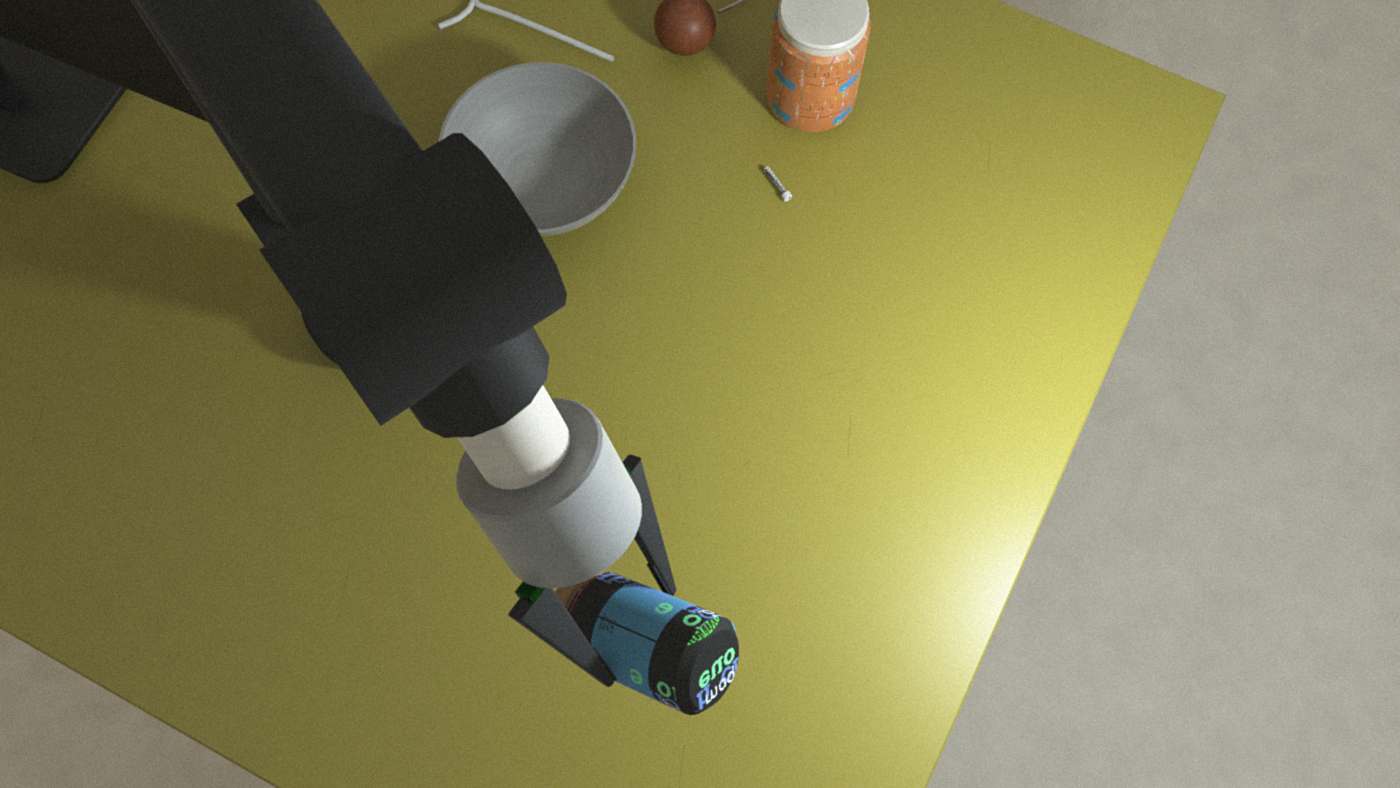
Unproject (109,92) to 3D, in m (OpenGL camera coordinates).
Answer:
(-0.587, 0.300, -1.254)

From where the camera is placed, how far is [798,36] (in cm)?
113.3

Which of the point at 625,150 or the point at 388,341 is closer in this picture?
the point at 388,341

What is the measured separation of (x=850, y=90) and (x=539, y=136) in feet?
1.006

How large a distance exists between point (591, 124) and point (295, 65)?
68.9cm

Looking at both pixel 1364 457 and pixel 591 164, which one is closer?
pixel 591 164

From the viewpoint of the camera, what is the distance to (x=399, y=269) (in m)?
0.523

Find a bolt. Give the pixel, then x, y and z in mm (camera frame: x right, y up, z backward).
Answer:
[779, 186], at (77, 202, -1226)

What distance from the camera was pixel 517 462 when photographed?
0.622 m

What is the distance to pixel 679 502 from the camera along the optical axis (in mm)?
1118

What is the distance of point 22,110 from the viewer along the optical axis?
4.088 feet

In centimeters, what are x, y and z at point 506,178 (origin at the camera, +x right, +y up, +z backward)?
(-18.9, 21.0, -123.0)

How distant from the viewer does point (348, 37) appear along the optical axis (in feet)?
4.241

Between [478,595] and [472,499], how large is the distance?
1.520ft

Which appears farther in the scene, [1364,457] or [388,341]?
[1364,457]

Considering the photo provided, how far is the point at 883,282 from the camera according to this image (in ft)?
3.928

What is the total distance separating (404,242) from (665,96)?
2.583 ft

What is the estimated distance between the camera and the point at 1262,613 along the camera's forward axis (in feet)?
6.217
